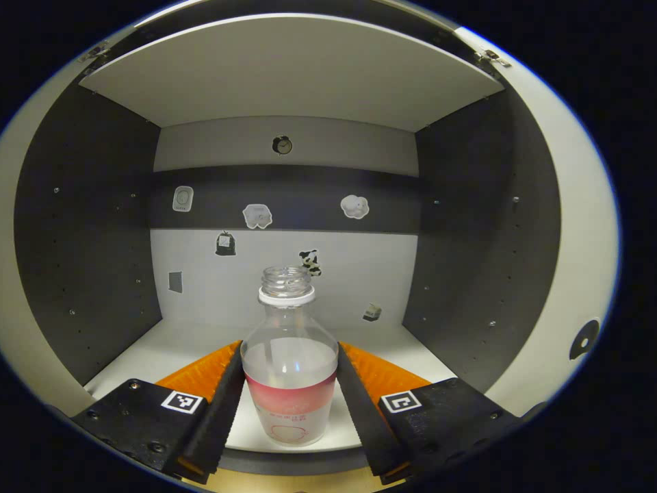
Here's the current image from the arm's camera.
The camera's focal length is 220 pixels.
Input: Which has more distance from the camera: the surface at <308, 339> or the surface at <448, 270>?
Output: That would be the surface at <448, 270>.
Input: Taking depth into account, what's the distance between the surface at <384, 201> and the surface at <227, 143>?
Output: Best guess: 29 centimetres.
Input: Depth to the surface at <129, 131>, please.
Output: That's 18 centimetres.
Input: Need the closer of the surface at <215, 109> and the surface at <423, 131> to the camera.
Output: The surface at <215, 109> is nearer the lens.
